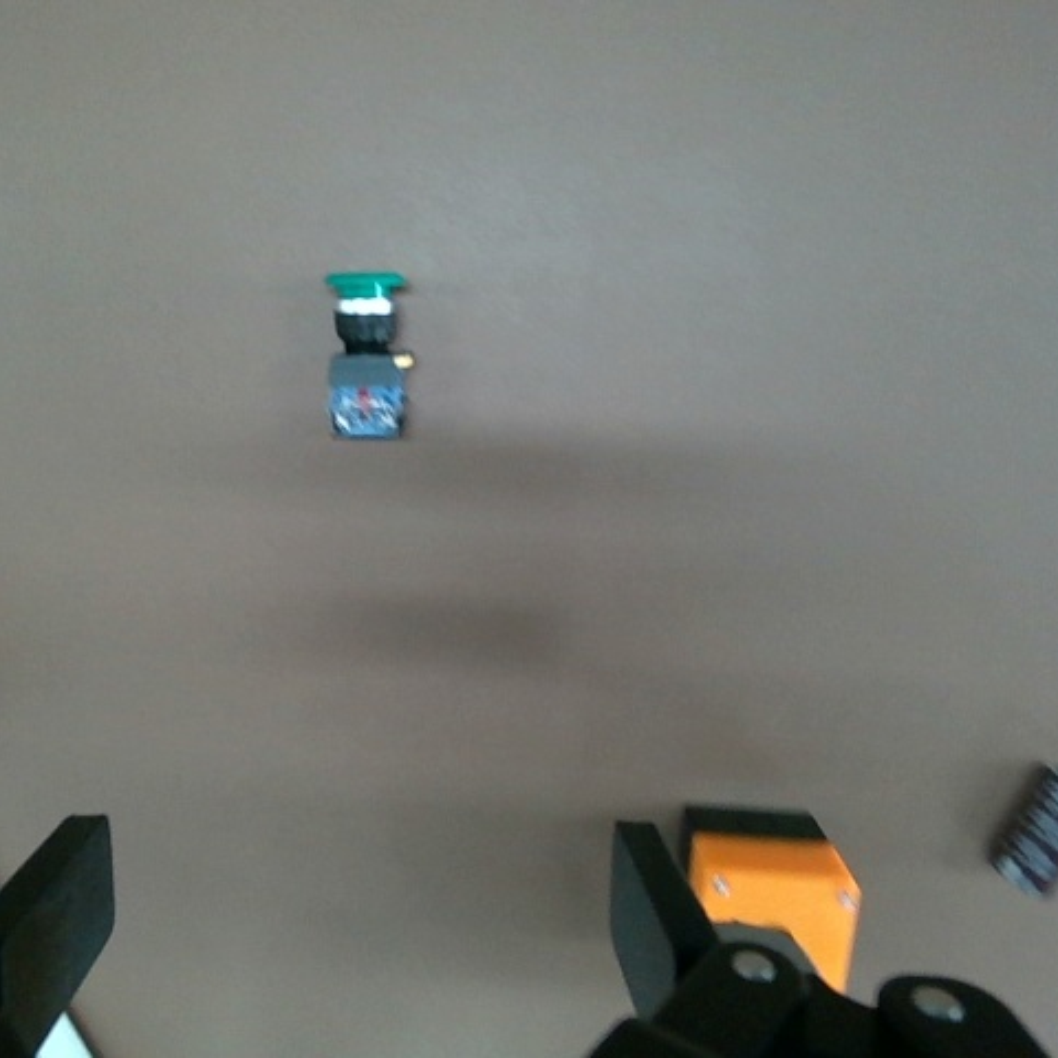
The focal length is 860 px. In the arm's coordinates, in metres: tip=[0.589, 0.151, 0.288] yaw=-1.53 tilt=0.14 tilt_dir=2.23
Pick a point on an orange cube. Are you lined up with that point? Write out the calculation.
Orange cube: pixel (774, 880)
Where the gripper would land: (462, 537)
Gap right in the image: about 0.154 m
Gap up in the image: about -0.154 m
Image right, in the arm's axes = (cos(yaw), sin(yaw)) = (cos(-1.53), sin(-1.53)) = (0.041, -0.999)
Image up, in the arm's axes = (-sin(yaw), cos(yaw)) = (0.999, 0.041)
Move = gap right * image right + gap up * image up = 0.154 * (0.041, -0.999) + (-0.154) * (0.999, 0.041) = (-0.148, -0.160) m
Target = tip + move = (0.589, 0.151) + (-0.148, -0.160) = (0.441, -0.009) m
Length of the move = sqrt((-0.148)^2 + (-0.160)^2) = 0.218 m
Lined up (within 0.02 m)? 0.218 >= 0.02, so no
